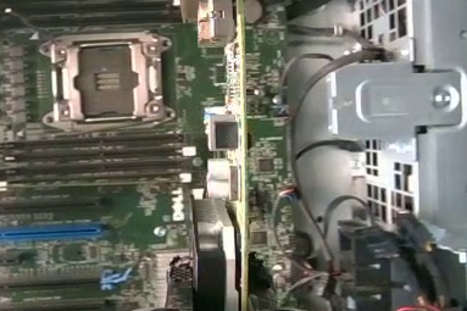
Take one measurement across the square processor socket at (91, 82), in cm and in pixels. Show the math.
Actual size ≈ 8.4 cm
Opposite edges: (52, 84), (161, 80)
Size in the image = √((161 − 52)² + (84 − 80)²) = 109 px
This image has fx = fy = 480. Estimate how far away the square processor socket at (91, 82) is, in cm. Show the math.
Depth = focal length × actual size ÷ size in the image = 480 × 8.4 ÷ 109 = 37.0 cm
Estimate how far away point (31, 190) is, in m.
0.377
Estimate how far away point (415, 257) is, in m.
0.305
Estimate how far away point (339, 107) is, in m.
0.305
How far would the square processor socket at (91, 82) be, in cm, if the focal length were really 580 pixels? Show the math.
Depth = focal length × actual size ÷ size in the image = 580 × 8.4 ÷ 109 = 44.7 cm
